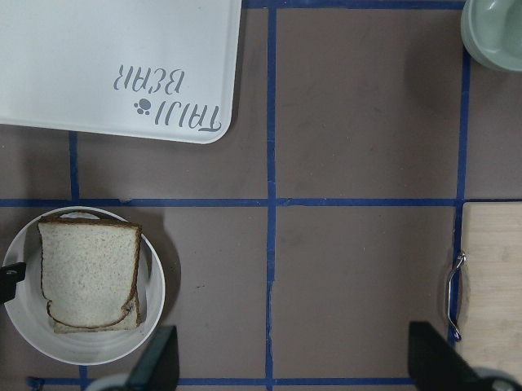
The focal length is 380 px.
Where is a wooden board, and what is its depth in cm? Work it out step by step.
Location: (490, 319)
Opposite edges: (488, 203), (488, 368)
Span in the image = 368 - 203 = 165 px
Actual span ≈ 21.6 cm
Depth = focal length * actual span / span in the image = 380 * 21.6 / 165 = 49.7 cm
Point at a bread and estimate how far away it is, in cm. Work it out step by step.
Location: (90, 256)
Opposite edges: (41, 271), (136, 275)
Span in the image = sqrt((136 - 41)^2 + (275 - 271)^2) = 95 px
Actual span ≈ 10.9 cm
Depth = focal length * actual span / span in the image = 380 * 10.9 / 95 = 43.6 cm
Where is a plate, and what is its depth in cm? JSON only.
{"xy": [106, 346], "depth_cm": 48.6}
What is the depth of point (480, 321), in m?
0.480
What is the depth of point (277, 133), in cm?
46.8
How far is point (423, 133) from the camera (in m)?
0.469
